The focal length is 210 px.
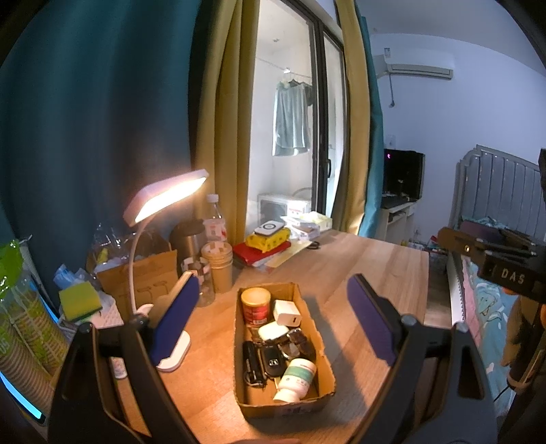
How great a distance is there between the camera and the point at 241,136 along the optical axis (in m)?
0.556

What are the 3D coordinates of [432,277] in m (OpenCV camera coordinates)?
(1.558, 0.551, 1.516)

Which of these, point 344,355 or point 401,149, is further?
point 401,149

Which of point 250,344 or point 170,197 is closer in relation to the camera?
point 170,197

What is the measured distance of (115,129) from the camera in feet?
1.008

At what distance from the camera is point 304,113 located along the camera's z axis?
5.837 feet

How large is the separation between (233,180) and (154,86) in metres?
0.345

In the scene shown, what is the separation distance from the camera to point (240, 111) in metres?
0.526

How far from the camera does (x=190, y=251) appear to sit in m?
0.470

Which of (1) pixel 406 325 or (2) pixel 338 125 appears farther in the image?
(2) pixel 338 125

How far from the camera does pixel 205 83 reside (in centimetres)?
41.3

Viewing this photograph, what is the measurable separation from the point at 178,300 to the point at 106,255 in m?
0.348

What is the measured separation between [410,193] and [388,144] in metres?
0.566

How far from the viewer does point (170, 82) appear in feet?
1.185

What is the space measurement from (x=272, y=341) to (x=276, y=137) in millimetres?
1789

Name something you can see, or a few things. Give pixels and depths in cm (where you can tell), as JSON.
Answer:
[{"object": "yellow packet", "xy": [269, 239], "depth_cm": 62.6}, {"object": "red book", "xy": [251, 254], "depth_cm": 61.2}, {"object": "lit desk lamp", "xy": [167, 196]}, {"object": "white charger cube", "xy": [287, 312], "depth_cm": 36.1}, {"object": "steel flask", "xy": [187, 240], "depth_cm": 46.4}, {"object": "wooden desk", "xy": [358, 266], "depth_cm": 59.0}]

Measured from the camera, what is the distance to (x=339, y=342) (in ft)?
1.097

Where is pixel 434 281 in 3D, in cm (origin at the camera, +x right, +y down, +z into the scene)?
(152.5, 57.3, 145.5)
